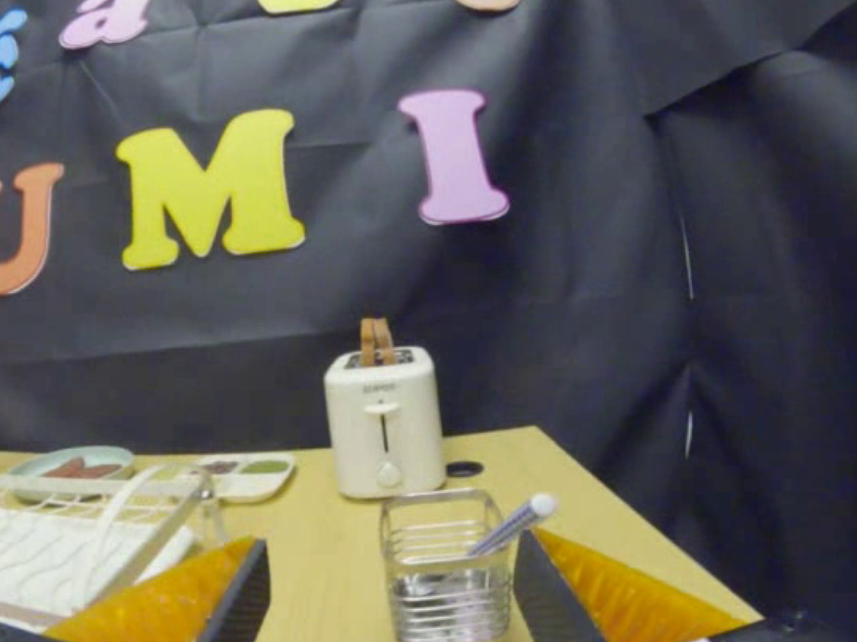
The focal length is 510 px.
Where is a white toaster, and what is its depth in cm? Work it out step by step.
Pixel: (386, 435)
Edge pixels: (330, 429), (438, 416)
Size in the image = √((438 − 330)² + (429 − 416)²) = 109 px
Physical size ≈ 12.0 cm
Depth = focal length × physical size ÷ size in the image = 510 × 12.0 ÷ 109 = 56.1 cm
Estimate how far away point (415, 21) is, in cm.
86.5
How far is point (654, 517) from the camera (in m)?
0.939
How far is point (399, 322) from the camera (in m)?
0.898
